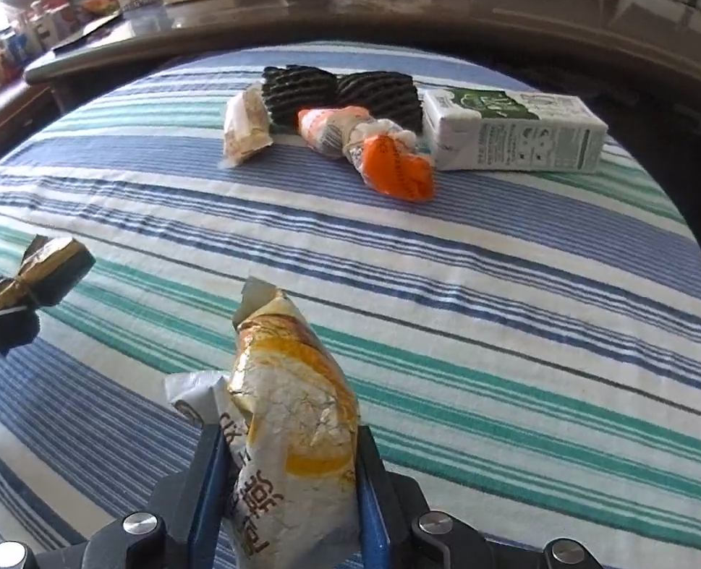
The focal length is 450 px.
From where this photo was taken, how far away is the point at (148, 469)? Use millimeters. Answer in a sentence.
The camera is separated from the point at (148, 469) by 155 millimeters.
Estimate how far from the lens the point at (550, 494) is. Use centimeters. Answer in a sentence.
From the viewpoint of this photo, the point at (550, 494) is 14.3 centimeters away.
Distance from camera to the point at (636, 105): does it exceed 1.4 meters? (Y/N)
N
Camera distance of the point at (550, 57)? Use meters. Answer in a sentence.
Looking through the camera, the point at (550, 57) is about 0.398 meters away.
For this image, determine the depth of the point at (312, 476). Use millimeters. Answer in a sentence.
Looking through the camera, the point at (312, 476) is about 94 millimeters away.
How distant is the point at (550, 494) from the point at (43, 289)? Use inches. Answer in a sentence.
The vector from the point at (43, 289) to the point at (550, 494) has a length of 9.5 inches.
